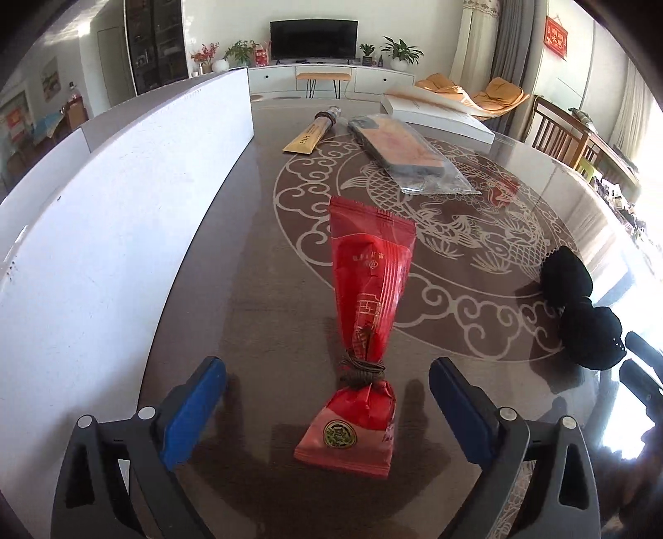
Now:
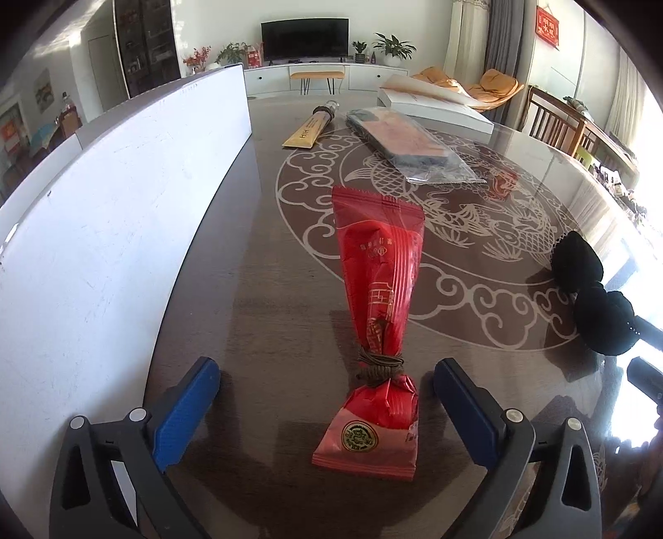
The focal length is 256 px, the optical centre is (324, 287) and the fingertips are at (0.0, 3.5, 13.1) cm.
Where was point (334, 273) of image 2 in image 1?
[325, 280]
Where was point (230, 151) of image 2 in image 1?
[231, 155]
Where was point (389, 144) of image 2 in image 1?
[387, 154]
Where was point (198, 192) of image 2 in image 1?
[199, 194]
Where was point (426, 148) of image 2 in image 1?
[423, 158]
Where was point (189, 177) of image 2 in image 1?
[190, 181]
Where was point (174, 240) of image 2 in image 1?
[174, 242]
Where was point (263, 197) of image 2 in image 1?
[261, 202]
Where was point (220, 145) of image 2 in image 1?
[221, 150]
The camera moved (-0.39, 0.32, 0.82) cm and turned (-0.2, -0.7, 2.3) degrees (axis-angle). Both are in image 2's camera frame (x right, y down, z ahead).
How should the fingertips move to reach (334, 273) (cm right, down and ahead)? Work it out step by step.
Same point in image 1: (325, 280)
Lens distortion: small
With the camera's turn undone = (325, 280) rotated by (0.2, 0.7, -2.3) degrees = (328, 279)
Disparity in x = 328 - 334 = -6 px, too small to triangulate
Depth ≈ 14.8 cm
Right of the camera = (x - centre x) · depth / focal length = (334 - 324) · 14.8 / 256 = 0.6 cm
Down from the camera = (y - centre y) · depth / focal length = (273 - 287) · 14.8 / 256 = -0.8 cm
Offset = (right, down, depth) - fingertips = (0.6, -0.8, 14.8) - (0.0, 3.5, 13.1) = (0.6, -4.3, 1.7) cm
Would the fingertips close on that exact spot? no
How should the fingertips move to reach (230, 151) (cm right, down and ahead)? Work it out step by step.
Same point in image 1: (231, 155)
Lens distortion: too large to triangulate
Depth ≈ 22.1 cm
Right of the camera ≈ -9.6 cm
Down from the camera ≈ -13.9 cm
Offset = (right, down, depth) - fingertips = (-9.6, -13.9, 22.1) - (0.0, 3.5, 13.1) = (-9.6, -17.4, 9.0) cm
Would the fingertips close on that exact spot? no
